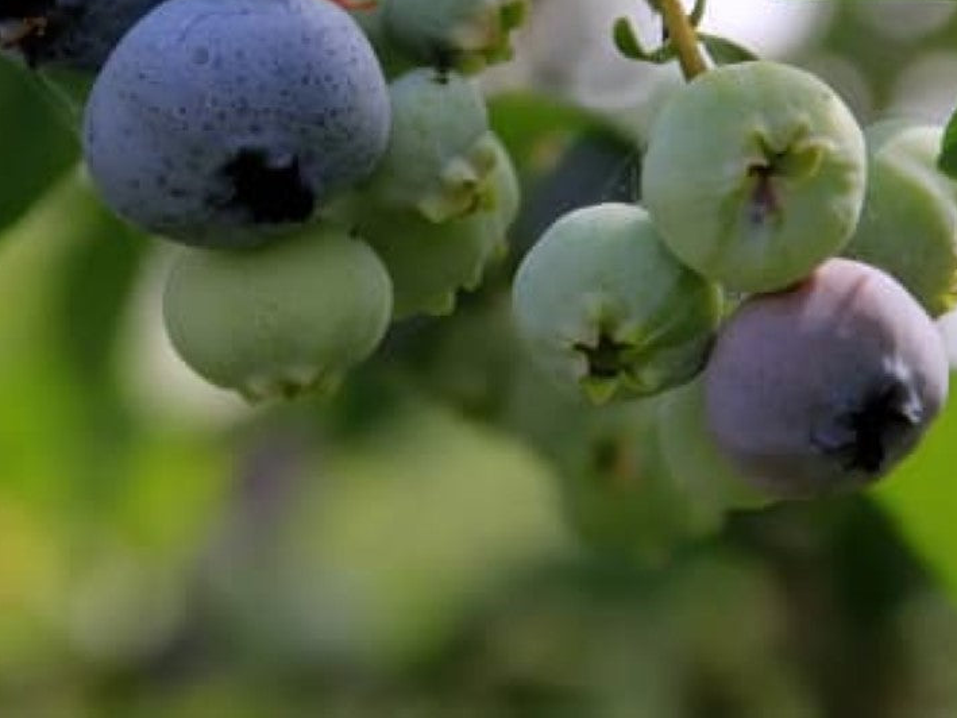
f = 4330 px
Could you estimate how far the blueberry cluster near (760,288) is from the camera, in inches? About 8.7 inches
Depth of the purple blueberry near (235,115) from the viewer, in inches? About 8.6 inches
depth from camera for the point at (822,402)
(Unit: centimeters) About 22.1 centimeters
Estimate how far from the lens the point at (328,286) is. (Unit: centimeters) About 22.6 centimeters
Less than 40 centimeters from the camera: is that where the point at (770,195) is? Yes
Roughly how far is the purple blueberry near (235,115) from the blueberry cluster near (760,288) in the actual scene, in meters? About 0.028 meters
